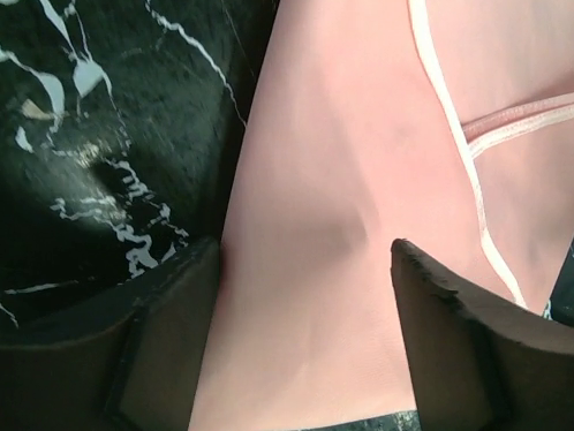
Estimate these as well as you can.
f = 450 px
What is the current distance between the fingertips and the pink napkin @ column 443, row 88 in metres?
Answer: Roughly 0.091 m.
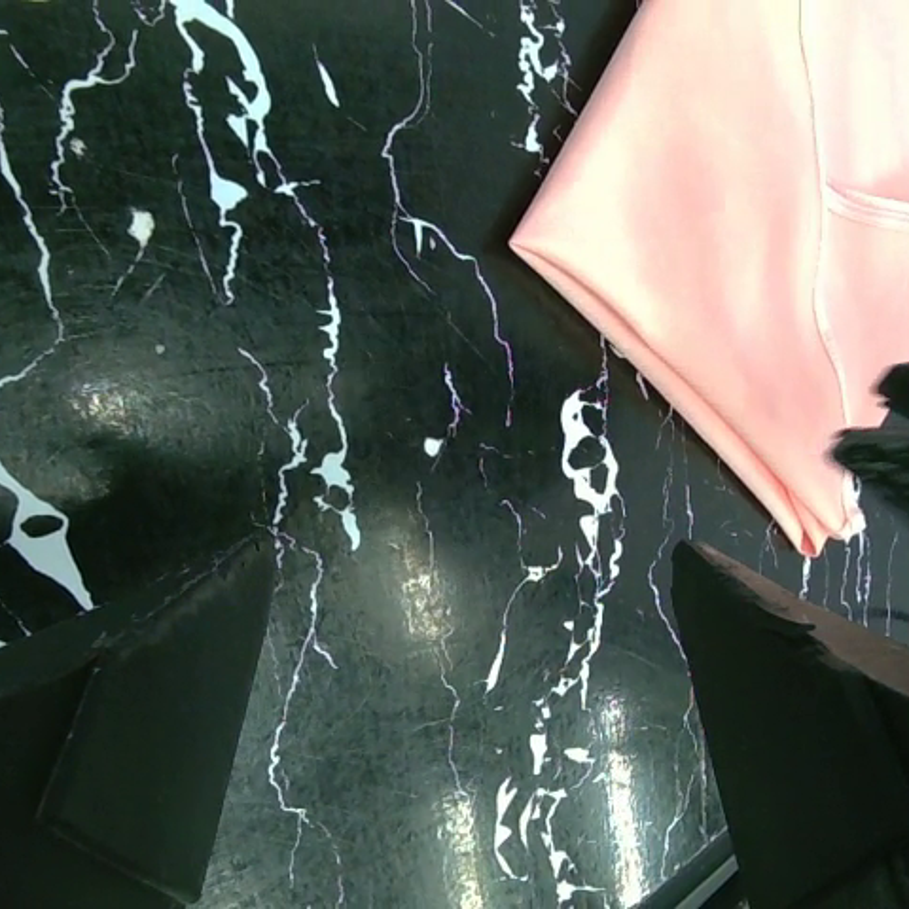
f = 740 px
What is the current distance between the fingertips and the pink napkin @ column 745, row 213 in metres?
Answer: Roughly 0.187 m.
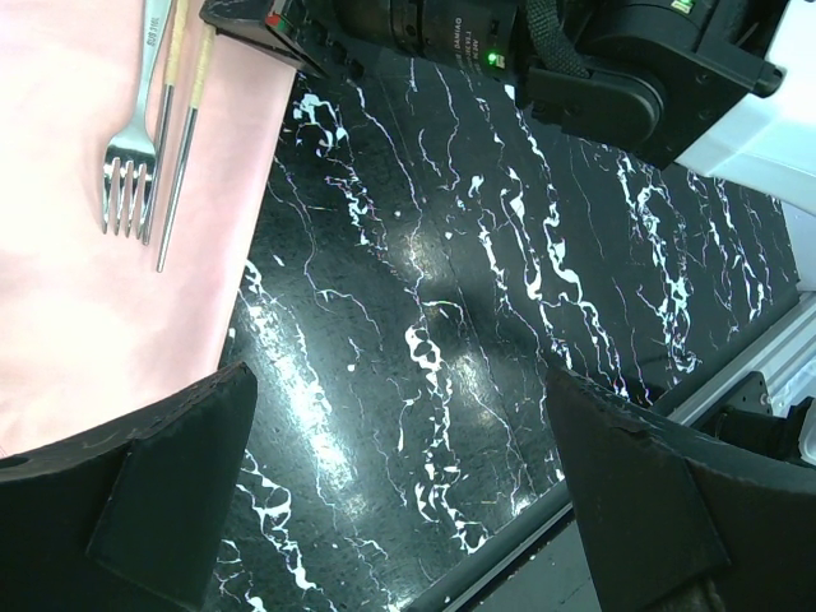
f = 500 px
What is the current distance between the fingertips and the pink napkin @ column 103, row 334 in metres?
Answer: Roughly 0.238 m.
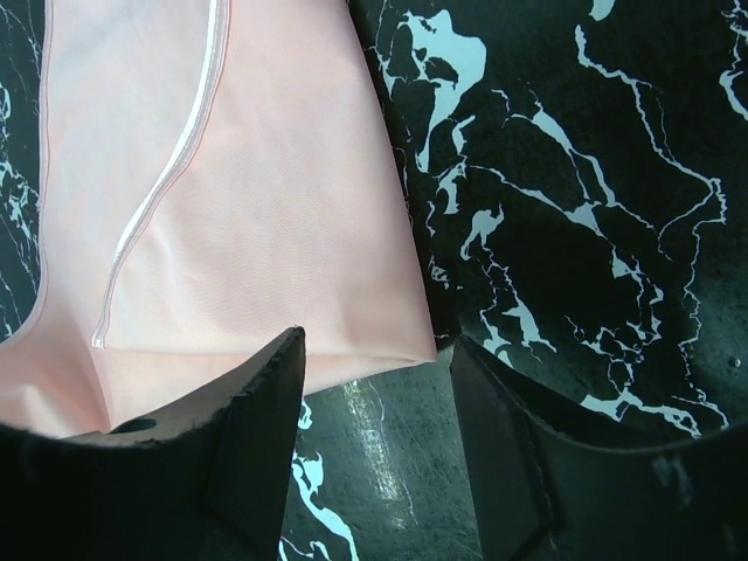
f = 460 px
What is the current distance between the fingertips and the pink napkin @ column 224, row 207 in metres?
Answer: Roughly 0.117 m.
